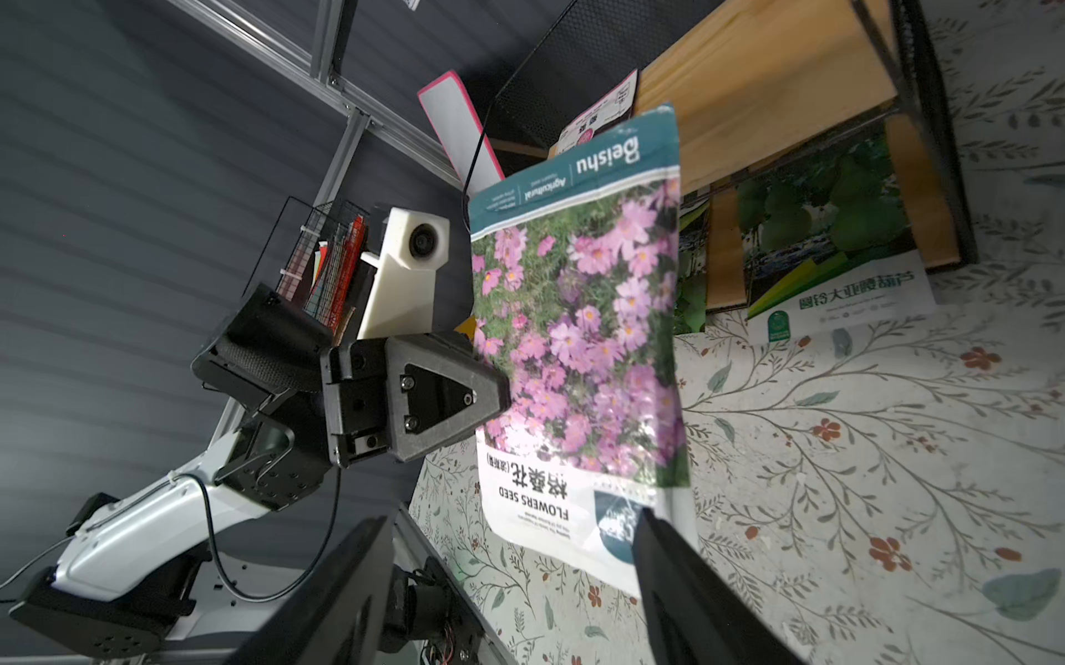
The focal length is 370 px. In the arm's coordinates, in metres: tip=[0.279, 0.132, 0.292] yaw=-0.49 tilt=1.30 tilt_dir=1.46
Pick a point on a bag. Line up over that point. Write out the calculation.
Bag: at (582, 455)
Spot straight below the gripper: (874, 597)
Error right in the image ≈ -0.022 m
Error up in the image ≈ 0.036 m
Image right, in the arm's axes = (cos(yaw), sin(yaw)) = (cos(-0.49), sin(-0.49)) = (0.882, -0.471)
Image up, in the arm's axes = (-sin(yaw), cos(yaw)) = (0.471, 0.882)
Move = error right * image right + error up * image up = -0.022 * (0.882, -0.471) + 0.036 * (0.471, 0.882) = (-0.002, 0.042) m
New position = tip + move = (0.279, 0.132) + (-0.002, 0.042) = (0.277, 0.174) m
Length of the move = sqrt((-0.002)^2 + 0.042^2) = 0.042 m
Lined up before the move (within 0.02 m)? 0.042 >= 0.02, so no
